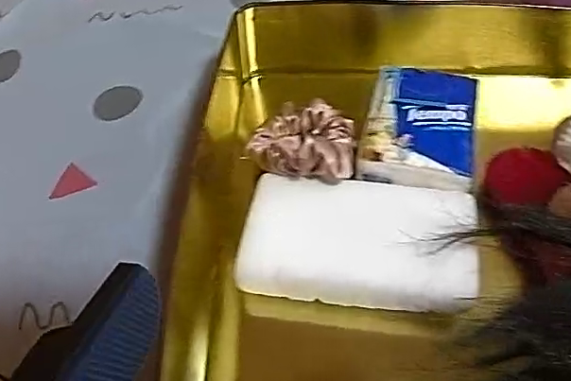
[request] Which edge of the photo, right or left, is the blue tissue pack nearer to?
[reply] Right
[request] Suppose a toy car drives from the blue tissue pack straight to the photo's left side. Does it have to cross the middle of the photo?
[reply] Yes
